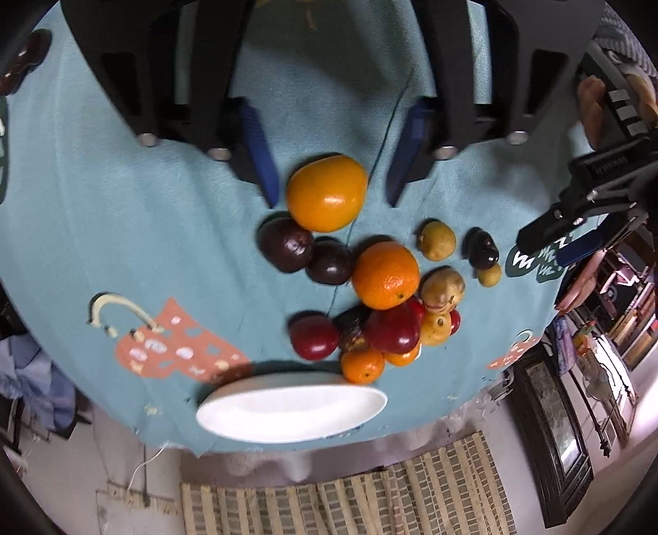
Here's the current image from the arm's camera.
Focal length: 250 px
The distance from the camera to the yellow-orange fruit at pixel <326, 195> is 11.1 cm.
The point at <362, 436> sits 55.5 cm from the camera.
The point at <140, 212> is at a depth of 11.5 cm.
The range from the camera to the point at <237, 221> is 13.8 cm.
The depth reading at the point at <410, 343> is 17.2 cm.
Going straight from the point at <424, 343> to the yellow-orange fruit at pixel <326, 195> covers 17.3 cm.
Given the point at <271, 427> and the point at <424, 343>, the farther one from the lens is the point at <271, 427>.
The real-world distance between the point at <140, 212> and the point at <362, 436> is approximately 68.1 cm.
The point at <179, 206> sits 12.2 cm from the camera.
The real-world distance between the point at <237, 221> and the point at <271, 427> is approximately 36.4 cm.
